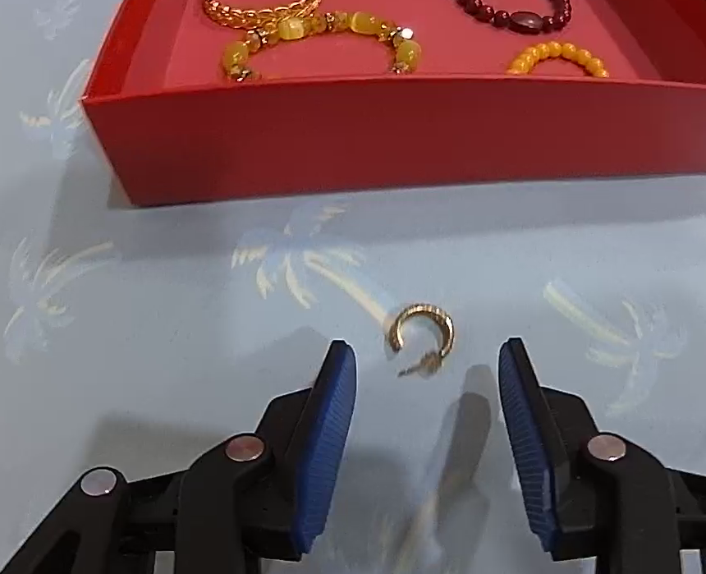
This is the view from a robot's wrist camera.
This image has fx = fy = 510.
nearest pick (the desk at 14,345, pixel 91,29) ... the desk at 14,345
pixel 496,112 camera distance ... 13.2 centimetres
pixel 608,302 range from camera ... 14.7 centimetres
range to pixel 107,84 ... 12.8 centimetres
pixel 209,213 camera depth ... 15.8 centimetres
